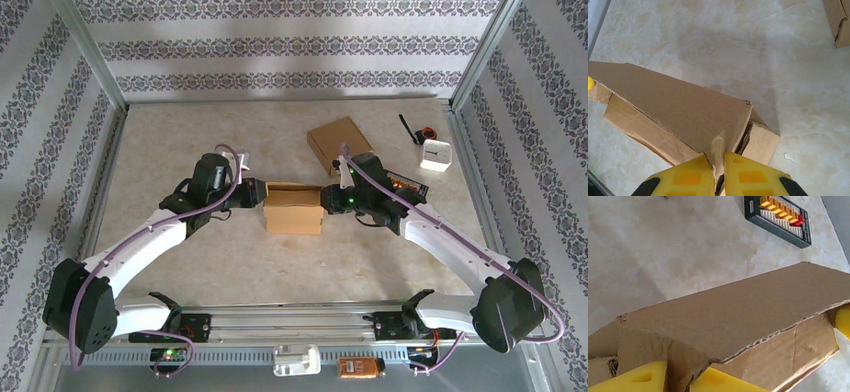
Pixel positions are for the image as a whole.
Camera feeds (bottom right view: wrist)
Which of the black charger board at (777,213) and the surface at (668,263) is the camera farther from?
the black charger board at (777,213)

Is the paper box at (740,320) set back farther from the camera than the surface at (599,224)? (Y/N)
N

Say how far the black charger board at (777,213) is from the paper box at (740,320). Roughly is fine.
40 centimetres

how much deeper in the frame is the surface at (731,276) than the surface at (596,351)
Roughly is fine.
26 centimetres

